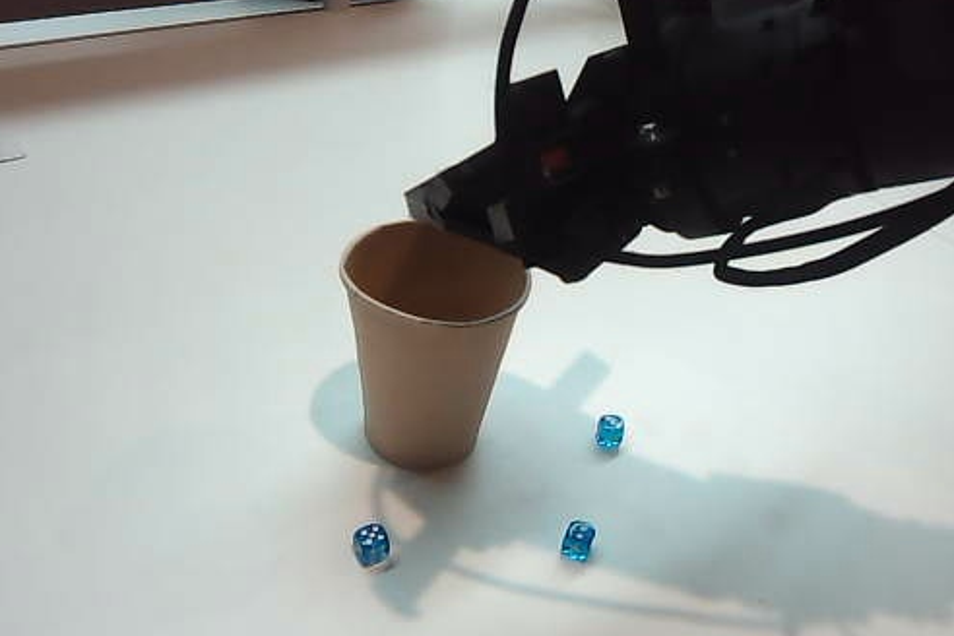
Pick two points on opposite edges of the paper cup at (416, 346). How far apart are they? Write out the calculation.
Real span: about 5.9 cm
Edges: (354, 324), (494, 374)
Span in the image = sqrt((494 - 354)^2 + (374 - 324)^2) = 149 px
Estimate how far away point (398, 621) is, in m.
0.335
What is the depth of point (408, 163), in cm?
59.4
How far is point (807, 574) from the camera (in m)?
0.384
